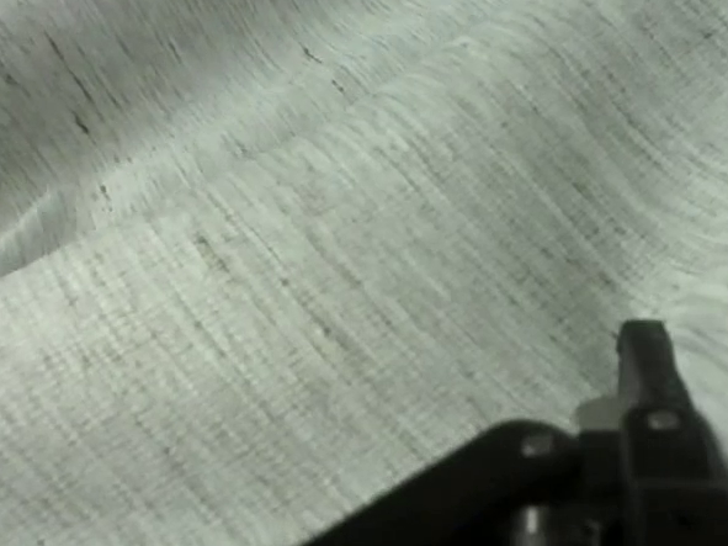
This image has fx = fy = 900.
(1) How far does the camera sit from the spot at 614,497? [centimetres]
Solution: approximately 11.7 cm
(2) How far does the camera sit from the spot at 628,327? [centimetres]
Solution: approximately 15.9 cm
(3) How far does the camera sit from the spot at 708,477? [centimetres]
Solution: approximately 10.5 cm
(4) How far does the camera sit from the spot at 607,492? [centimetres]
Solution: approximately 11.7 cm
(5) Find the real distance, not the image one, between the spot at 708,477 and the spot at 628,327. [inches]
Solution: approximately 2.2 in
